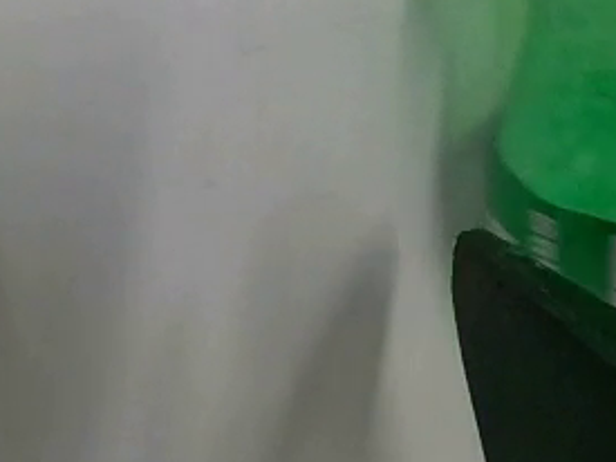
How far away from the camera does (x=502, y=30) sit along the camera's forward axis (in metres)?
0.179

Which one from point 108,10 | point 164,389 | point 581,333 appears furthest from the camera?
point 164,389

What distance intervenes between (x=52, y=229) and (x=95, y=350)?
1.00 inches

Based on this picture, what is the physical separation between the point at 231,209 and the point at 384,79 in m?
0.039

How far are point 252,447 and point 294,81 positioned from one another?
76 mm

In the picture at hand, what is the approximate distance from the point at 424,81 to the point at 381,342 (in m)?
0.055

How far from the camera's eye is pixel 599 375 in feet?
0.300

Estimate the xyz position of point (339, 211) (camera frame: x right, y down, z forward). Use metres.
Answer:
(0.006, -0.004, 0.177)

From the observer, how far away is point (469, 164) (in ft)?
0.607

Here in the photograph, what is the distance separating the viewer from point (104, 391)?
170mm

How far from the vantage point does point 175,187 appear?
0.163 meters

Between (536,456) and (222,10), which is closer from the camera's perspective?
(536,456)

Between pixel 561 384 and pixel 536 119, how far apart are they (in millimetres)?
57

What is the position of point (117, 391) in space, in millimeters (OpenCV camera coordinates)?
(-37, 31, 171)

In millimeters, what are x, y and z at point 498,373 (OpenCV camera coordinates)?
(26, 19, 126)

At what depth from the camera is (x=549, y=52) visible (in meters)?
0.141

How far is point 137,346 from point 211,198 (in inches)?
1.25

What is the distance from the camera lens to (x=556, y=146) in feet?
0.469

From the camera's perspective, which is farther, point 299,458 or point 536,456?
point 299,458

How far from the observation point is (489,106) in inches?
7.19

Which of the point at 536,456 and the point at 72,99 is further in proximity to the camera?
the point at 72,99

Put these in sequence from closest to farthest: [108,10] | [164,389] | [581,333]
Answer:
[581,333], [108,10], [164,389]

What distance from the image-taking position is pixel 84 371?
16.7 centimetres
